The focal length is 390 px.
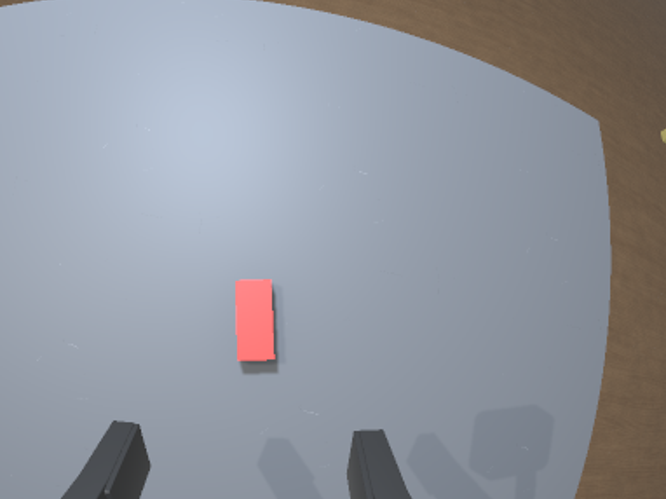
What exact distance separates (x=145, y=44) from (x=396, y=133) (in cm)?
21.6

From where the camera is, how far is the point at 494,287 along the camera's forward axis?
10.04 inches

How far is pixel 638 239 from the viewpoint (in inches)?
49.81

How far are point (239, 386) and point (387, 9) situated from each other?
5.083 ft

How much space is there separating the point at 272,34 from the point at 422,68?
125 millimetres

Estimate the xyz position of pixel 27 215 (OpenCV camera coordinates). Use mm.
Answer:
(-217, -32, 216)

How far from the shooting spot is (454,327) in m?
0.243

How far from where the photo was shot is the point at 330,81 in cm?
27.8

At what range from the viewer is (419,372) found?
0.232 meters

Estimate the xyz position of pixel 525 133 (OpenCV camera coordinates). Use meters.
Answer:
(0.166, -0.102, 0.298)

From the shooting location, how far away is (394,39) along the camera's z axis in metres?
0.302

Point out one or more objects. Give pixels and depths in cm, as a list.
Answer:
- block (253,320): 21.3 cm

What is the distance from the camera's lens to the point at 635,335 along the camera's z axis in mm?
1151

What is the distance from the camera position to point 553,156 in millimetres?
298
